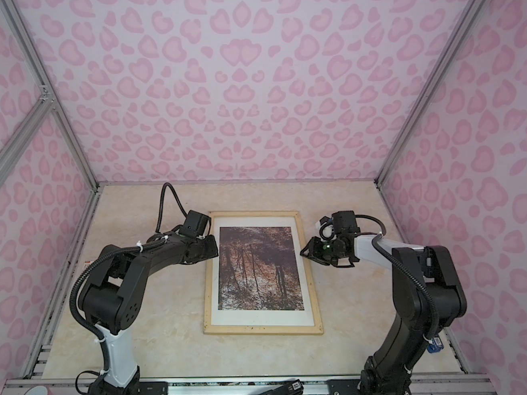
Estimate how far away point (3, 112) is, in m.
0.772
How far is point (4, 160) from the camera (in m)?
0.737
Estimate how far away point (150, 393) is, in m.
0.749
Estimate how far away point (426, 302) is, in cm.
48.9
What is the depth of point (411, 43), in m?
0.862
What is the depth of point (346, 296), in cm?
92.4
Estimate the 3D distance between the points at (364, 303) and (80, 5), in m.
1.156
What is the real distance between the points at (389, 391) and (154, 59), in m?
1.047
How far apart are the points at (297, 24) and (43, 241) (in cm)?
99.8
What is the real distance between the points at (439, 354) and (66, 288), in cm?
110.5
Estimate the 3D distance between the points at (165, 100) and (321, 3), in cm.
52.4
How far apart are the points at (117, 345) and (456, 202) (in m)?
0.985
